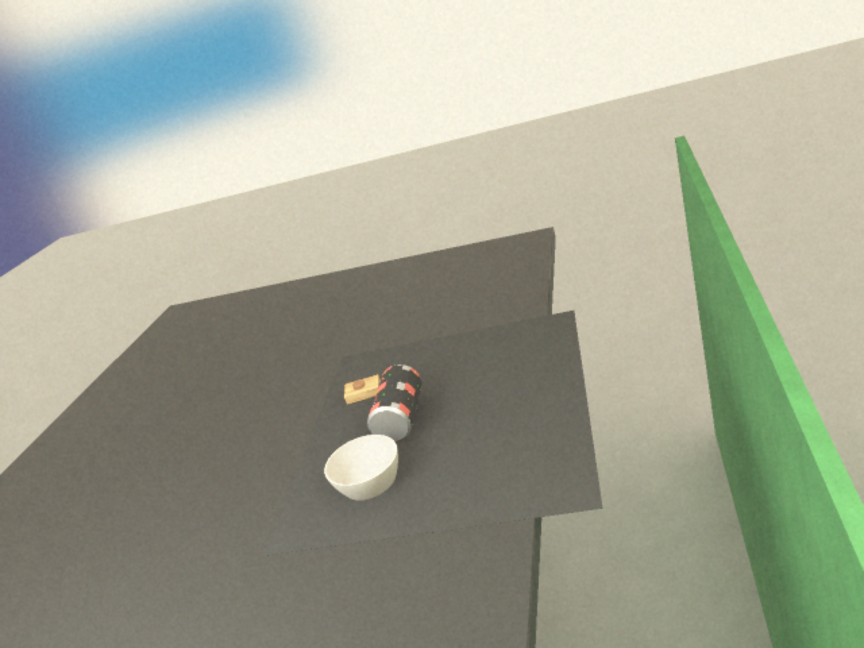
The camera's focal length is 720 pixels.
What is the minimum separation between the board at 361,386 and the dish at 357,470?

about 17.1 centimetres

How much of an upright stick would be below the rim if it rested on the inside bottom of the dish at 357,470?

about 3.4 centimetres

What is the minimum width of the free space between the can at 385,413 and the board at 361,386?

about 3.4 centimetres

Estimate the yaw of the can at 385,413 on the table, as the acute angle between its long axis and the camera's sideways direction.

about 82 degrees

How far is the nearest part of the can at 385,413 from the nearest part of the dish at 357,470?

about 2.4 centimetres

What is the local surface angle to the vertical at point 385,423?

about 0 degrees

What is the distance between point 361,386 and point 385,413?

about 17.6 centimetres

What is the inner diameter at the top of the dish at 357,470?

about 10.2 centimetres

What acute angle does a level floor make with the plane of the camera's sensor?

about 64 degrees

